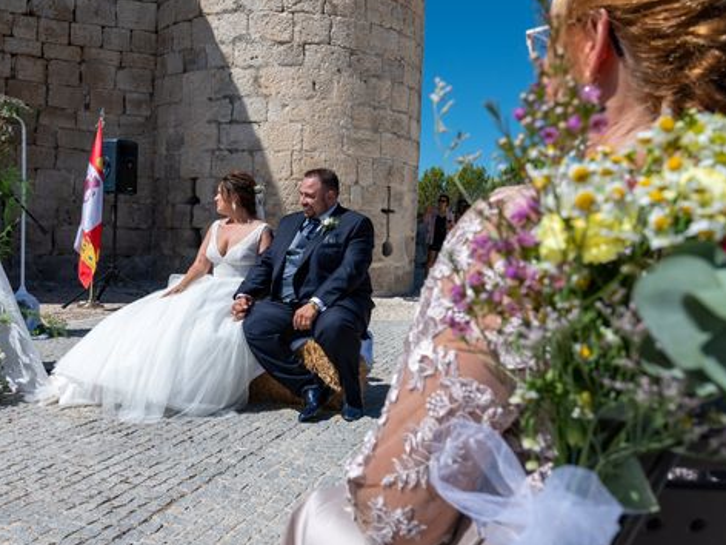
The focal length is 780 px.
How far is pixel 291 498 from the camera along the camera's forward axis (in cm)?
303

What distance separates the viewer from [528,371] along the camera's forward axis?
2.80 feet

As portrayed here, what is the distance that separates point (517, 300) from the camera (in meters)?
0.81

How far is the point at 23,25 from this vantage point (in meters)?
10.2

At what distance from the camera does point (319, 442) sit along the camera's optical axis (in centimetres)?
384

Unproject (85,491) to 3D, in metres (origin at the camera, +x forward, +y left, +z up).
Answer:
(2.96, 1.07, -0.84)

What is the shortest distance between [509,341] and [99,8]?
36.4 ft

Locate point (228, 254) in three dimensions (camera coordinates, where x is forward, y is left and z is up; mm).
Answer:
(4927, 858, 113)

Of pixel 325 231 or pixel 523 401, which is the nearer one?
pixel 523 401

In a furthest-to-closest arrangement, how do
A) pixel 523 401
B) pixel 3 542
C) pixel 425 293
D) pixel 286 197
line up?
pixel 286 197
pixel 3 542
pixel 425 293
pixel 523 401

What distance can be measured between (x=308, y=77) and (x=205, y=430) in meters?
6.54

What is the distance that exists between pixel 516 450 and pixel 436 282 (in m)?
0.23

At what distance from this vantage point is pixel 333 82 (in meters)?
9.69

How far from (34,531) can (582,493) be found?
2305 mm

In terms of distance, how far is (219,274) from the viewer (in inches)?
195

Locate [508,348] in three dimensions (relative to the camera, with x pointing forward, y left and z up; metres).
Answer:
(0.85, -0.16, -0.08)

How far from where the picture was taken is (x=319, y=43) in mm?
9644

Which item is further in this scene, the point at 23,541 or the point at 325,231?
the point at 325,231

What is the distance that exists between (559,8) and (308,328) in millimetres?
3446

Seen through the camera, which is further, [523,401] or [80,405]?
[80,405]

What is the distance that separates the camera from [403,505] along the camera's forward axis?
3.29 feet

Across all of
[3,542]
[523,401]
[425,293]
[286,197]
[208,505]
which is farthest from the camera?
[286,197]

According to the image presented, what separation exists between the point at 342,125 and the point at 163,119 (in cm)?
268
